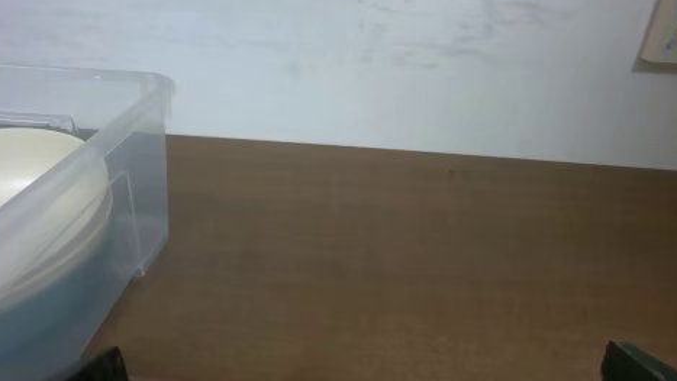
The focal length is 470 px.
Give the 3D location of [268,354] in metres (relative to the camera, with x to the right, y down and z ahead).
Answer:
(-0.047, 0.110, 0.315)

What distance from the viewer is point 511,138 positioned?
60.1 centimetres

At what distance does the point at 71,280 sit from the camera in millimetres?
283

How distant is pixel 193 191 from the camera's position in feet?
1.641

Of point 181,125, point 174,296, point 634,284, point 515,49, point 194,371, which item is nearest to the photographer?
point 194,371

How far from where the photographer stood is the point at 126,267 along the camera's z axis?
0.355 meters

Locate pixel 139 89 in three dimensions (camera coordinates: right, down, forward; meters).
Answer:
(-0.158, -0.081, 0.380)

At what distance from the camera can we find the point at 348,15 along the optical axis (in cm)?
54.6

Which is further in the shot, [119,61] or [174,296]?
[119,61]

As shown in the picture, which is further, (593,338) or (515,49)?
(515,49)

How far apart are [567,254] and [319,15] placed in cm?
37.2

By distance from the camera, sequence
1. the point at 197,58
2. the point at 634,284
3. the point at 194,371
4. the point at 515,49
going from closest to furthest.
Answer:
the point at 194,371
the point at 634,284
the point at 515,49
the point at 197,58

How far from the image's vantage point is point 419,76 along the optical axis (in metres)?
0.572

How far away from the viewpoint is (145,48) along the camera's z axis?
1.918 feet

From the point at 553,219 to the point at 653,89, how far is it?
0.229 m

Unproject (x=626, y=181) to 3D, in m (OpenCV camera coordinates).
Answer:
(0.360, -0.011, 0.573)

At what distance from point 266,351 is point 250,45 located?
0.386 meters

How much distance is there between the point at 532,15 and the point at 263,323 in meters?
0.445

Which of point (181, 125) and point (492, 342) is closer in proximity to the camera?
point (492, 342)

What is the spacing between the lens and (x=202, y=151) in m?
0.588

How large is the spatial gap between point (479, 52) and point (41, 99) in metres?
0.450

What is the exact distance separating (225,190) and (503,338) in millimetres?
314

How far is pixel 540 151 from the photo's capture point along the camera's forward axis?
0.607m
